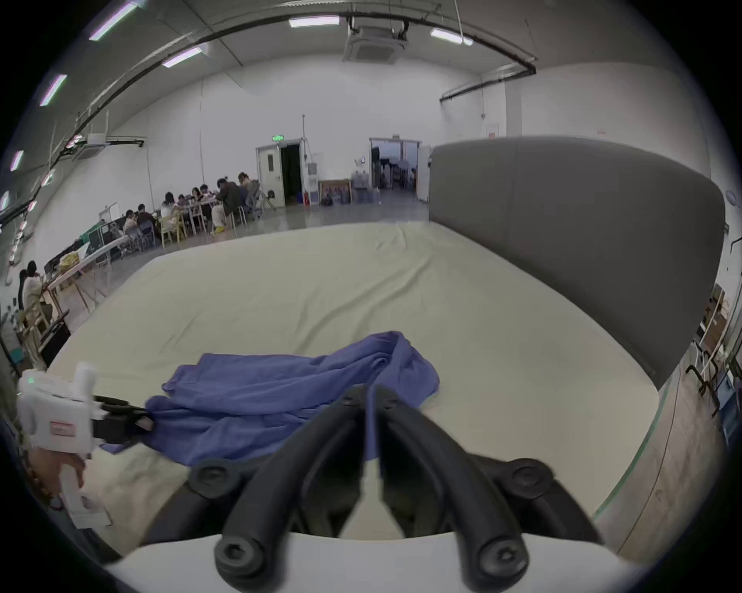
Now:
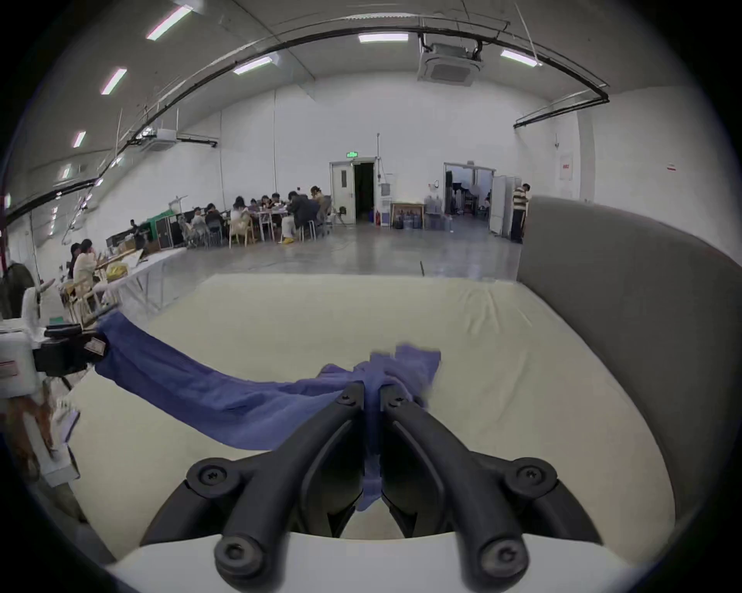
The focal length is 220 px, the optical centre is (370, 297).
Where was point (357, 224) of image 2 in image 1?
[286, 206]
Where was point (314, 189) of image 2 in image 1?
[242, 175]
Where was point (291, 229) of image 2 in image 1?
[221, 218]
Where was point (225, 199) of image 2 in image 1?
[154, 200]
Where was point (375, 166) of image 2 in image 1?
[300, 147]
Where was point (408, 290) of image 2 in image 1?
[326, 233]
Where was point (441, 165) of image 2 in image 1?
[367, 140]
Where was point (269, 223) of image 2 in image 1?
[200, 215]
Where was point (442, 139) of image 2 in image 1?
[367, 116]
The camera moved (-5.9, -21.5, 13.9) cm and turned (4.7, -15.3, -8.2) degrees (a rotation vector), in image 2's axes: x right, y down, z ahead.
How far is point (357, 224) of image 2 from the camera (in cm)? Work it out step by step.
In image 1: (286, 206)
Lens distortion: too large to triangulate
Depth ≈ 691.5 cm
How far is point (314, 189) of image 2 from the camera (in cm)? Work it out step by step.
In image 1: (242, 175)
Lens distortion: too large to triangulate
Depth ≈ 522.1 cm
